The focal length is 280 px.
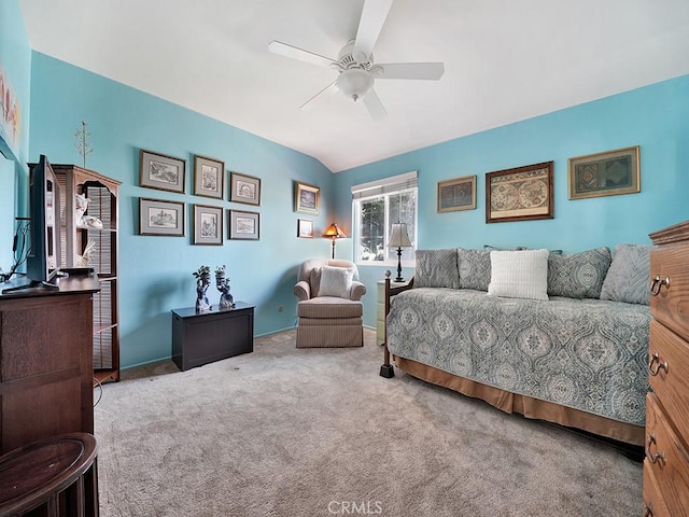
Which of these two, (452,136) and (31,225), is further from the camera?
(452,136)

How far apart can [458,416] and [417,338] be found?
23.6 inches

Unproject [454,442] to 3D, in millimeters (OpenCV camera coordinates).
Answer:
(615, 1022, 1570)

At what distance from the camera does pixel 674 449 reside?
63 centimetres

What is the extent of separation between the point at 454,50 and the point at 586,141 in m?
1.42

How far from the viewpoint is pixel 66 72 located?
2.22 m

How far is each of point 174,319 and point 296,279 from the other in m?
1.61

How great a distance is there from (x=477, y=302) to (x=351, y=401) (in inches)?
44.9

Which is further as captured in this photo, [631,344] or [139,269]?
[139,269]

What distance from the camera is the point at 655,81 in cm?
211

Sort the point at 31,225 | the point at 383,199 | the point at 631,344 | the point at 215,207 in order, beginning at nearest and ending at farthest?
1. the point at 31,225
2. the point at 631,344
3. the point at 215,207
4. the point at 383,199

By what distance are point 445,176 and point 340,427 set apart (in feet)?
9.24

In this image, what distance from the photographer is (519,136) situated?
2775mm

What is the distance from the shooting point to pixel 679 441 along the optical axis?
61cm

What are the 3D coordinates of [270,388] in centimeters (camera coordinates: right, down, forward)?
(-58, 102, 221)

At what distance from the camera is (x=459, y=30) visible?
188 centimetres

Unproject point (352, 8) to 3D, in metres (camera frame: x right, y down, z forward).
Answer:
(0.05, -1.53, 1.72)

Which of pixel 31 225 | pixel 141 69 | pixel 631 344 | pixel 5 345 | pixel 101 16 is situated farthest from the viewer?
pixel 141 69

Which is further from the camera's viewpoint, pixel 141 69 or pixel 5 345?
pixel 141 69

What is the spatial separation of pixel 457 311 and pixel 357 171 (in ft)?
9.17

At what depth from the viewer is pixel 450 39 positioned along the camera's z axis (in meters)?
1.95

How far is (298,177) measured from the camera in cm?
402

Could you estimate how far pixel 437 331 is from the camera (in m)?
2.15
